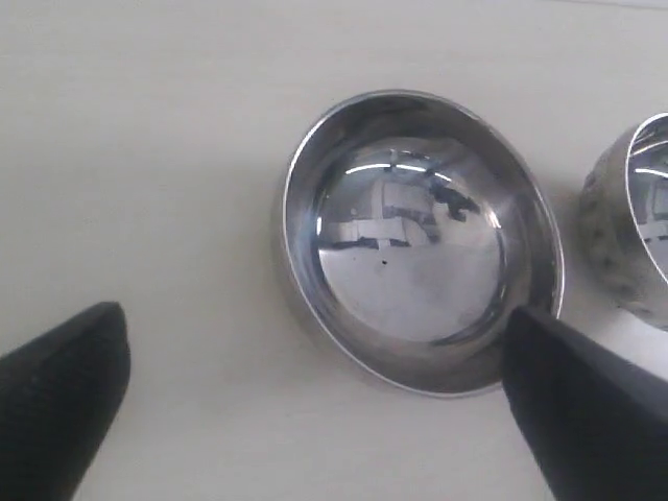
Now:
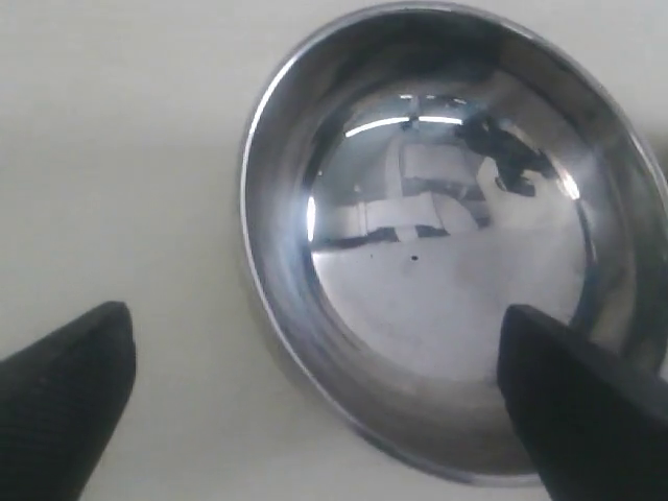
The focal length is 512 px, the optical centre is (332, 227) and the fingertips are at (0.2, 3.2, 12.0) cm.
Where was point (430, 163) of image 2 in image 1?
[401, 196]
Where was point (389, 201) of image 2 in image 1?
[373, 221]
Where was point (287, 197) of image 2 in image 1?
[304, 212]
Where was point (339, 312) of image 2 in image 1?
[335, 292]
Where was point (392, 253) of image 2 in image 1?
[370, 257]
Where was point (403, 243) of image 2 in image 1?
[379, 250]
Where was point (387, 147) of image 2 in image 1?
[373, 183]
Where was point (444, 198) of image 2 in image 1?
[409, 221]
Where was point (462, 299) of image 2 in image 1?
[417, 290]
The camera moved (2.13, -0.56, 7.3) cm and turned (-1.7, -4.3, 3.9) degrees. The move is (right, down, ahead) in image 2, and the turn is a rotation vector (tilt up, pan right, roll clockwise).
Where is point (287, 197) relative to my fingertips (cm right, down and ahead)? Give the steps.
Match in image 1: (304, 212)
Lens distortion: small
Corrected for the turn = (304, 212) rotated by (1.7, 4.3, -3.9) degrees = (341, 197)
Parallax in x = 341 − 287 = 54 px
Pixels from centre = 341 − 332 = 9 px
Depth = (focal length × move right − pixels from centre × move ahead) ÷ parallax = (512 × 2.13 − 9 × 7.3) ÷ 54 = (1090.56 − 65.7) ÷ 54 = 1024.86 ÷ 54 = 19.0 cm
Right of the camera = (x − centre x) × depth ÷ focal length = (287 − 332) × 19.0 ÷ 512 = -1.7 cm
Down from the camera = (y − centre y) × depth ÷ focal length = (197 − 227) × 19.0 ÷ 512 = -1.1 cm
From the fingertips = (right, down, depth) − fingertips = (-1.7, -1.1, 19.0) − (0.2, 3.2, 12.0) = (-1.9, -4.3, 7.0) cm
If I closed now, would that point be between the fingertips? no
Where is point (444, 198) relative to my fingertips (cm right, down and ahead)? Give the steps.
Match in image 1: (409, 221)
Lens distortion: small
Corrected for the turn = (409, 221) rotated by (1.7, 4.3, -3.9) degrees = (448, 199)
Parallax in x = 448 − 444 = 4 px, too small to triangulate
Depth by eye ≈ 21.1 cm
Right of the camera = (x − centre x) × depth ÷ focal length = (444 − 332) × 21.1 ÷ 512 = 4.6 cm
Down from the camera = (y − centre y) × depth ÷ focal length = (198 − 227) × 21.1 ÷ 512 = -1.2 cm
From the fingertips = (right, down, depth) − fingertips = (4.6, -1.2, 21.1) − (0.2, 3.2, 12.0) = (4.4, -4.4, 9.1) cm
If I closed now, would that point be between the fingertips? no
